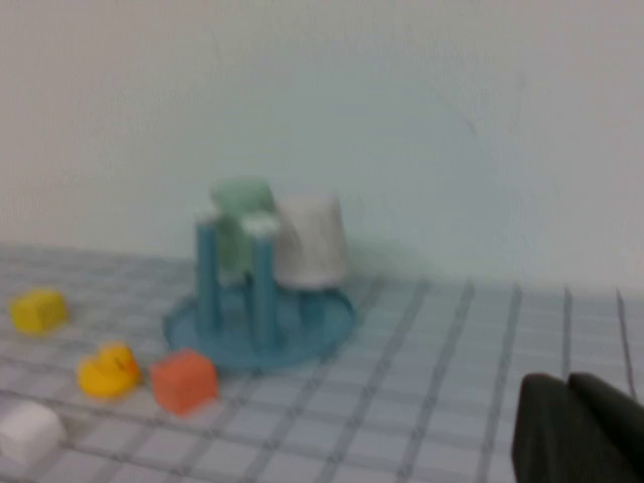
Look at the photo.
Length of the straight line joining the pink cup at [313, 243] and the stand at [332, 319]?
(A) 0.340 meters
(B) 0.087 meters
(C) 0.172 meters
(B) 0.087 meters
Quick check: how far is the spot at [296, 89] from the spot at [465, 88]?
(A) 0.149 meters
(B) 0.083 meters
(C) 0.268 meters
(A) 0.149 meters
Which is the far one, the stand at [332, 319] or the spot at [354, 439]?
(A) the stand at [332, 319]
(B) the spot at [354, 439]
(A) the stand at [332, 319]
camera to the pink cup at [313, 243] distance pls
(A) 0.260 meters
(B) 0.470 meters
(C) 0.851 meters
(B) 0.470 meters
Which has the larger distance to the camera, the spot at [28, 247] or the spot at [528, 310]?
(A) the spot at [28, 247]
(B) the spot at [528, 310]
(A) the spot at [28, 247]
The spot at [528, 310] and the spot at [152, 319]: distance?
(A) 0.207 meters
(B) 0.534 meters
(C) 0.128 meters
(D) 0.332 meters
(D) 0.332 meters
